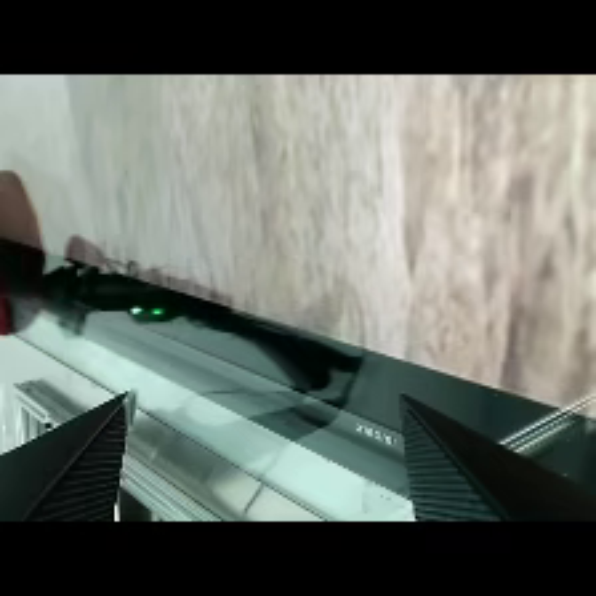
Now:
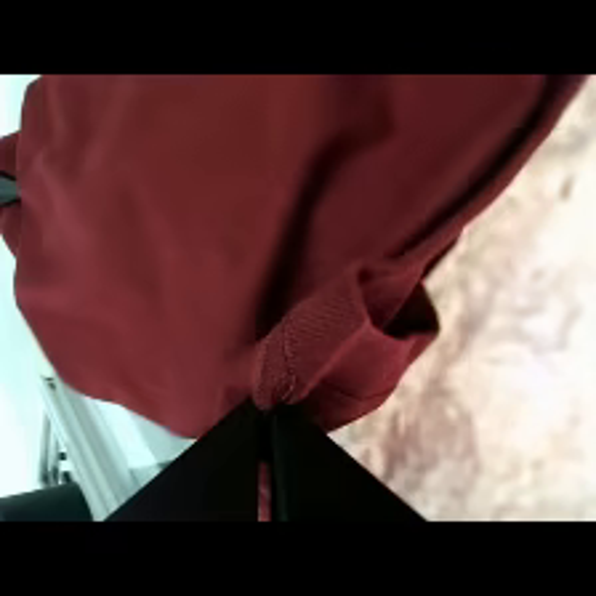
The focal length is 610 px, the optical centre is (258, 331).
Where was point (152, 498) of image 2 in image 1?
on the gripper
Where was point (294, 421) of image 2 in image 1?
on the gripper
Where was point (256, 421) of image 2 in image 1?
on the gripper
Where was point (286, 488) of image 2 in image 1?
on the gripper
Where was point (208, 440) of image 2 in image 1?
on the gripper
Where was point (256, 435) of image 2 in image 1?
on the gripper
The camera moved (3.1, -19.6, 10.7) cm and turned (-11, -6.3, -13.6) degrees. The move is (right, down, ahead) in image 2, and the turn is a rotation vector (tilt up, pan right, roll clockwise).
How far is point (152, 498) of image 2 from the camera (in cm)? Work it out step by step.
In image 1: it moves with the camera, so can't triangulate
Estimated depth ≈ 10.6 cm
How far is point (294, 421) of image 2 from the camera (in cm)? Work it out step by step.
In image 1: it moves with the camera, so can't triangulate
Estimated depth ≈ 14.2 cm
